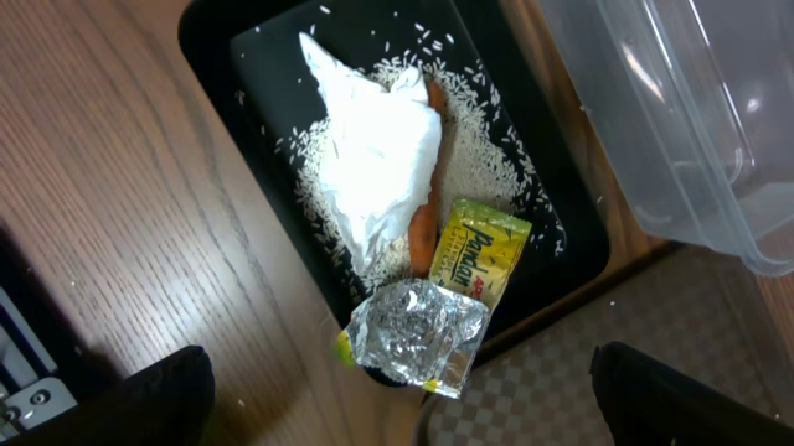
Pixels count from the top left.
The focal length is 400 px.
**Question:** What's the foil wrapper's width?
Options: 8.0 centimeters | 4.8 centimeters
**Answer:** 8.0 centimeters

